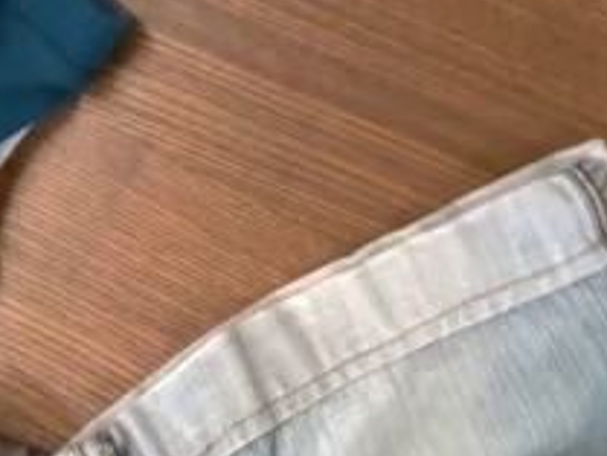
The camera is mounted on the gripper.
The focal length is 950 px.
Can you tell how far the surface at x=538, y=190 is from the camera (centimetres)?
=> 29.4 centimetres
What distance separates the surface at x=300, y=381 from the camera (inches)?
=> 11.7 inches
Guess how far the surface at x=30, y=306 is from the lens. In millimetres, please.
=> 294 millimetres
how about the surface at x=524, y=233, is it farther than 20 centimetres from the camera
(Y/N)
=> Y
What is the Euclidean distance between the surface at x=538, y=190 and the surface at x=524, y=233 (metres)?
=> 0.014 metres
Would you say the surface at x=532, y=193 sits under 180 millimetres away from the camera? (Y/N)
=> N
